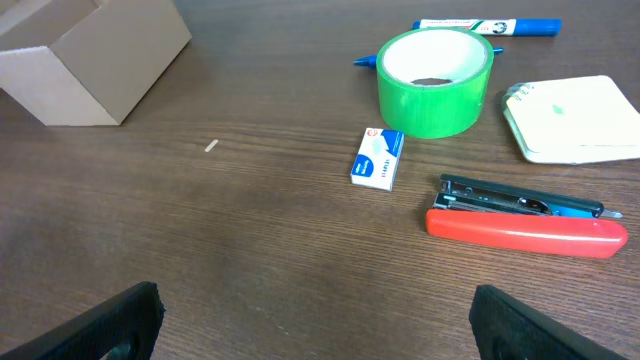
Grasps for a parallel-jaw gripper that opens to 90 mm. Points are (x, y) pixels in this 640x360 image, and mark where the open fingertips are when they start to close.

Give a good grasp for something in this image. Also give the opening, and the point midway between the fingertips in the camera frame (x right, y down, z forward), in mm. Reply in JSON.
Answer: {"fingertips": [[348, 158], [413, 167]], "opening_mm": 54, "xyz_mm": [51, -13, 264]}

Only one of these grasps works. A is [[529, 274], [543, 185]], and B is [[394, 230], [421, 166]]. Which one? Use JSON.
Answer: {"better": "A", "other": "misses"}

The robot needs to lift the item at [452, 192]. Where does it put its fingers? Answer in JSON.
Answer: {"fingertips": [[507, 265], [517, 182]]}

